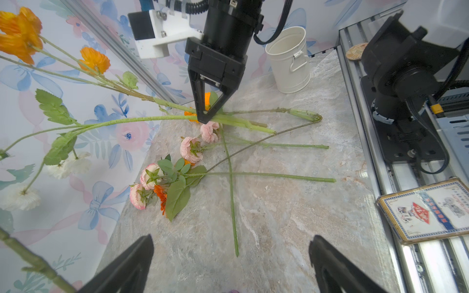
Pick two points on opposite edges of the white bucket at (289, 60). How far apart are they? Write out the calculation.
Real size ≈ 8.8 cm
Edges: (270, 62), (308, 57)
Size in the image = √((308 - 270)² + (62 - 57)²) = 38 px
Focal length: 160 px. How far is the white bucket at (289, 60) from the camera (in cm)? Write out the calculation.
Depth = focal length · real size / size in the image = 160 · 8.8 / 38 = 37.1 cm
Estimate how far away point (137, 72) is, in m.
0.706
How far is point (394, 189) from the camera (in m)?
0.264
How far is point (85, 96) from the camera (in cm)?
55.3
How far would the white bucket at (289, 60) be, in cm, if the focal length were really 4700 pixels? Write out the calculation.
Depth = focal length · real size / size in the image = 4700 · 8.8 / 38 = 1088.4 cm
